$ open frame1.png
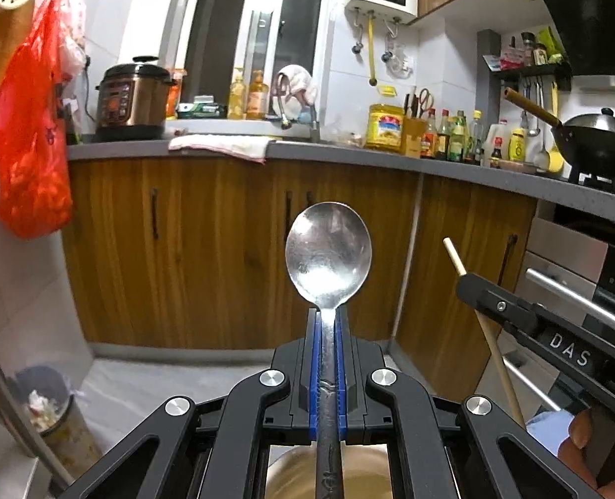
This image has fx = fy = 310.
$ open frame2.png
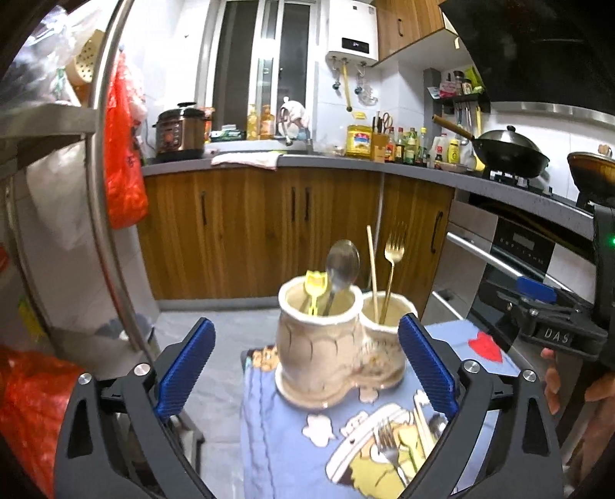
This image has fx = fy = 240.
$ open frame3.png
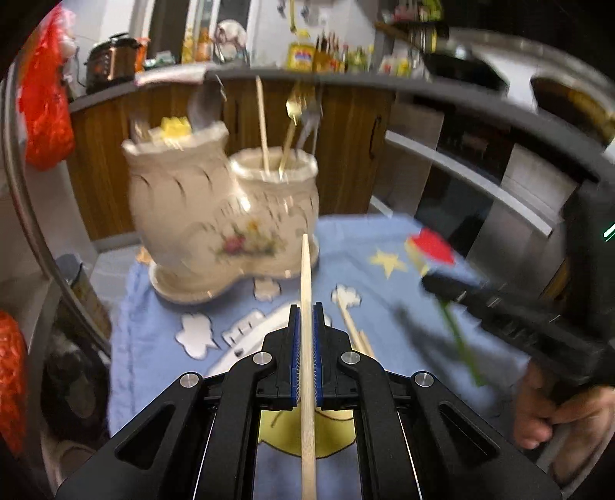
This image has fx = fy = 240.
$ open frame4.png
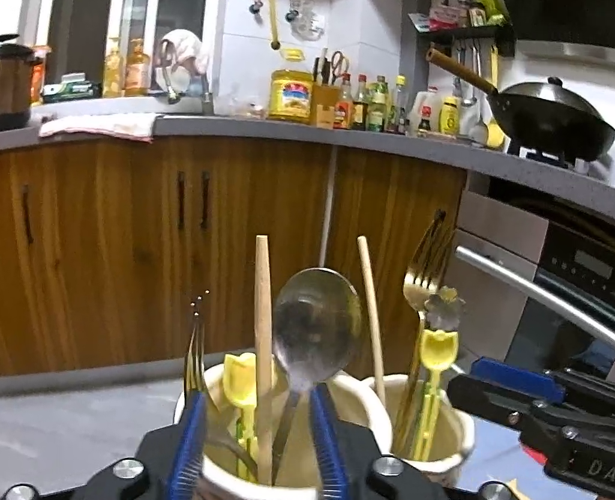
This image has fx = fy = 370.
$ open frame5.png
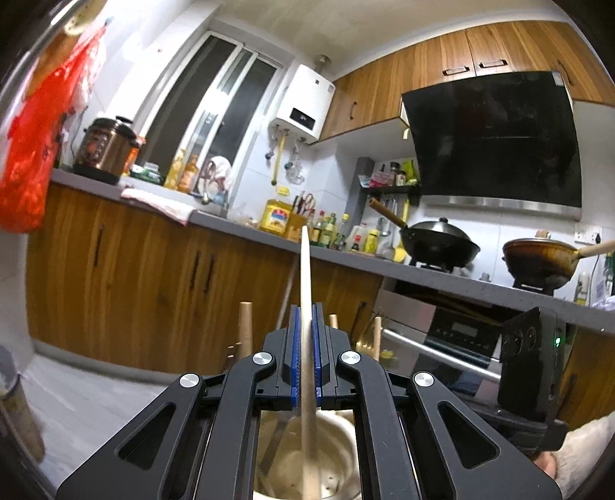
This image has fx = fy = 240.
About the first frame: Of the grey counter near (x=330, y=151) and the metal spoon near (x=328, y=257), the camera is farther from the grey counter.
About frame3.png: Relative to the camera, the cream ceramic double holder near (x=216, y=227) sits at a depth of 7 inches.
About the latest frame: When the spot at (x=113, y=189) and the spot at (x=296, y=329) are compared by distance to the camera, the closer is the spot at (x=296, y=329).
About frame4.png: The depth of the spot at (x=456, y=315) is 9 inches.
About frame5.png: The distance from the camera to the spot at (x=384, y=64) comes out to 45 inches.
